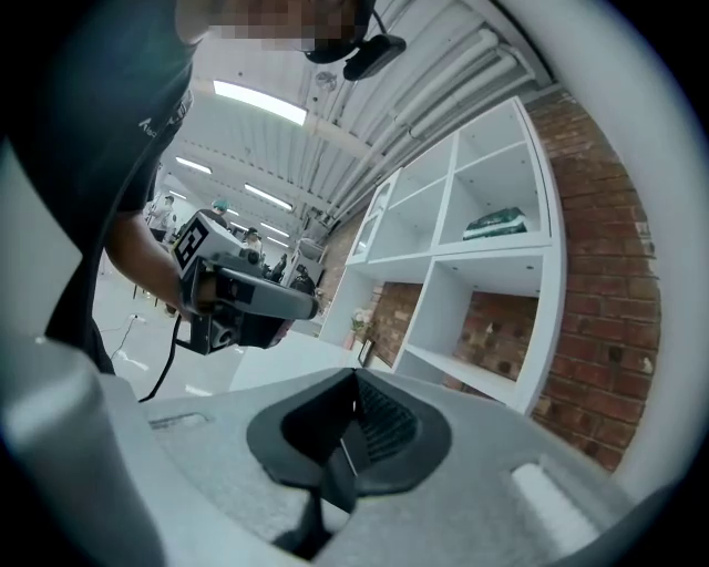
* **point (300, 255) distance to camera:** 3.19 m
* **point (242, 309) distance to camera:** 0.15 m
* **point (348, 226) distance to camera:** 3.19 m
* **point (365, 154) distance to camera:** 1.92 m
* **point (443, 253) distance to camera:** 0.41 m
